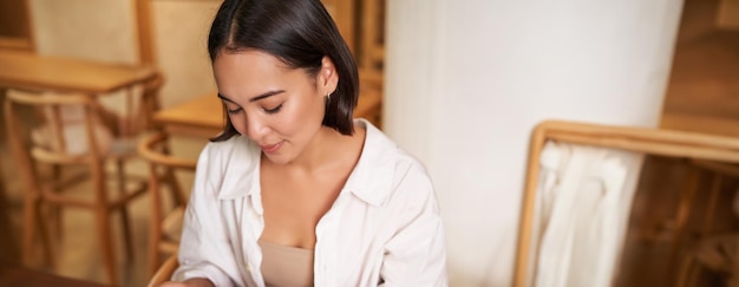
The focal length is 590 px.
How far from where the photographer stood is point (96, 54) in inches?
149

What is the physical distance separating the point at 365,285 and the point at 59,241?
2169 millimetres

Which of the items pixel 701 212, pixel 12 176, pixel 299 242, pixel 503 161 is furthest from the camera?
pixel 12 176

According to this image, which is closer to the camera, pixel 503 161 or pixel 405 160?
pixel 405 160

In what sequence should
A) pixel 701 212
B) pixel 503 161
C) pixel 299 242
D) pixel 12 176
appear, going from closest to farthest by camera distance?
pixel 299 242
pixel 503 161
pixel 701 212
pixel 12 176

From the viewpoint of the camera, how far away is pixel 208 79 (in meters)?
3.61

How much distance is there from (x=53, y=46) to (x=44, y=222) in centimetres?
182

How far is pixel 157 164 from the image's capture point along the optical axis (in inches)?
71.8

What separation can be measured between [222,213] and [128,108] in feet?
6.15

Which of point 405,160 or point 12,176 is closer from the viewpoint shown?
point 405,160

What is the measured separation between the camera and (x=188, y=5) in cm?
348

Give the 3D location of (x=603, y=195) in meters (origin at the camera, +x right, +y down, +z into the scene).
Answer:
(0.49, 0.11, 1.24)

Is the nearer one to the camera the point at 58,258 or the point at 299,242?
the point at 299,242

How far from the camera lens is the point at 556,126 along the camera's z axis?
4.03 feet

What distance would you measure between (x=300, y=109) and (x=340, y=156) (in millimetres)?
214

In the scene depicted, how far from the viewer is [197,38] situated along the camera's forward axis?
351 centimetres

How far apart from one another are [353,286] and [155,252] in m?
1.18

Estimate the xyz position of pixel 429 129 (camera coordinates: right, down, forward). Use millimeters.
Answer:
(141, -33, 1387)

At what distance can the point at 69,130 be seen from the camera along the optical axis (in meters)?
2.36

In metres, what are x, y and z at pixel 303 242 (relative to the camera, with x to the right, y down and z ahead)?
(-0.12, 0.19, 1.10)

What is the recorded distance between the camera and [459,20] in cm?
127

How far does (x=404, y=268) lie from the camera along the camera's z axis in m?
1.06

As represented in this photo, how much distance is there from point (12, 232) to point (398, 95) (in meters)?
2.29
